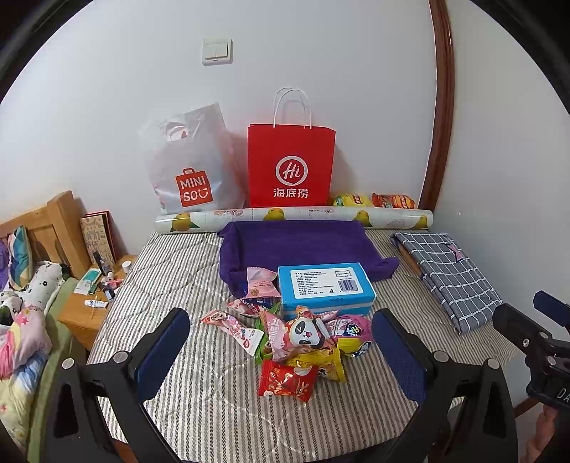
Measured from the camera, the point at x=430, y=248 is 0.507 m away.
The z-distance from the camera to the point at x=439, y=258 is 0.472 m.
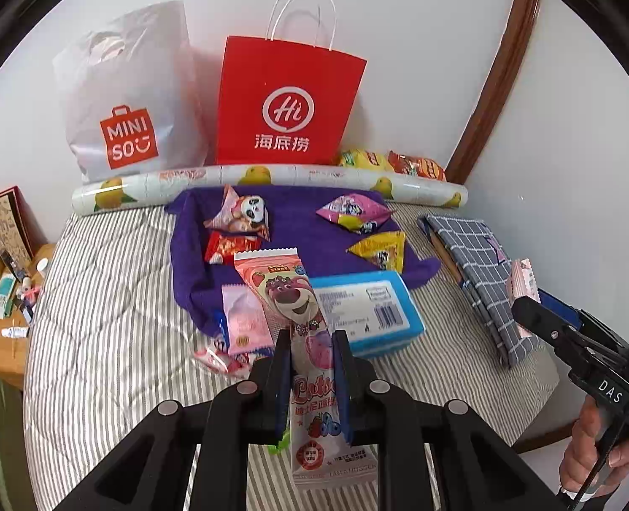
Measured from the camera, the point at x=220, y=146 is 0.396 m away.
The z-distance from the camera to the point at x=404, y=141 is 0.631 m.
